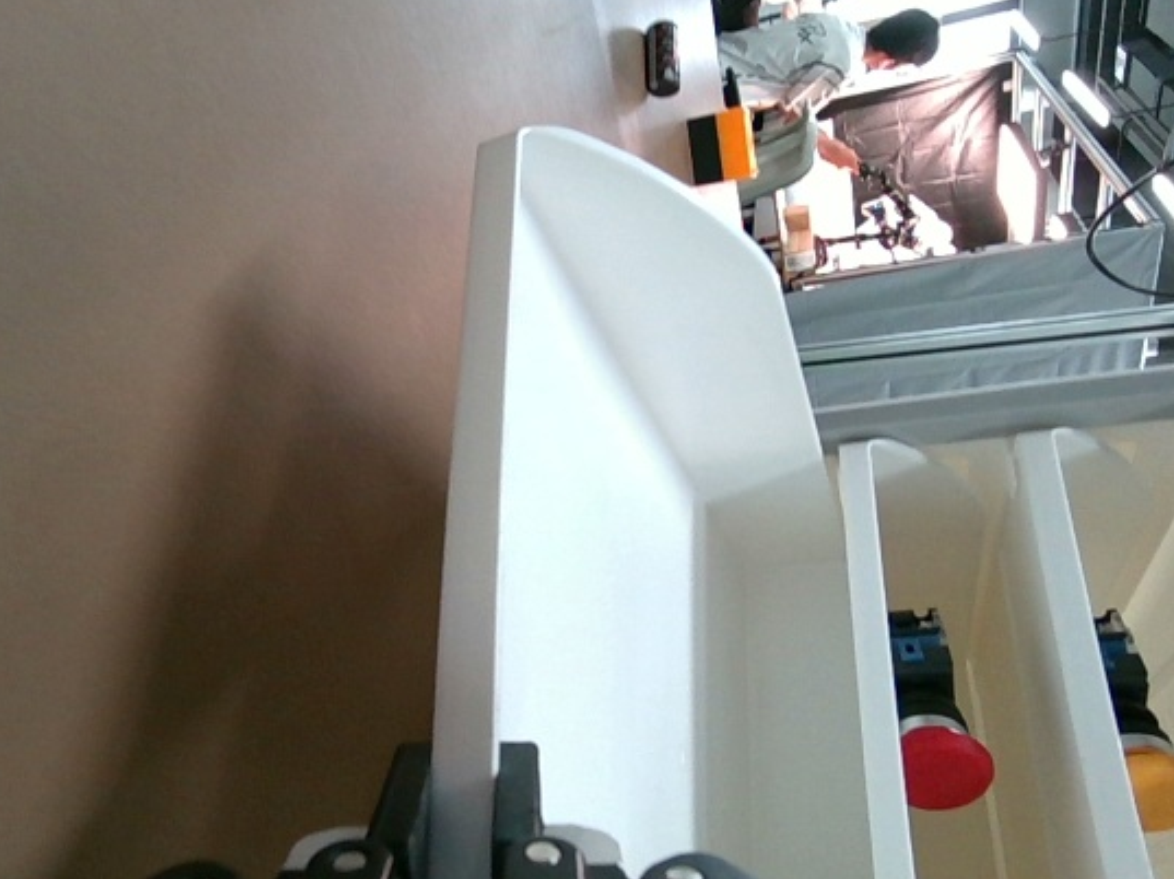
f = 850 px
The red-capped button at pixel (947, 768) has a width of 30 millimeters.
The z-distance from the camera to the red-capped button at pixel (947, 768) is 296 millimeters.
